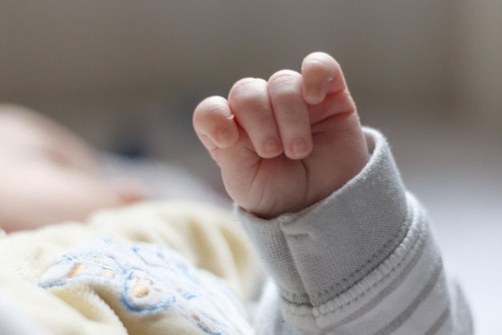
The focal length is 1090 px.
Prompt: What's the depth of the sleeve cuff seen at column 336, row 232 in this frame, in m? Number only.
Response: 0.339

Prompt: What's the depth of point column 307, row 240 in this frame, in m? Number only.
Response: 0.338

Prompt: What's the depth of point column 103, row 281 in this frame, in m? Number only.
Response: 0.329

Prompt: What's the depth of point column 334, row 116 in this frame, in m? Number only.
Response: 0.351

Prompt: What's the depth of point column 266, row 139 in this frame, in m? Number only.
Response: 0.331

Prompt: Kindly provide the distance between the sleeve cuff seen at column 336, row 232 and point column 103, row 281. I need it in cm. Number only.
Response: 7.3

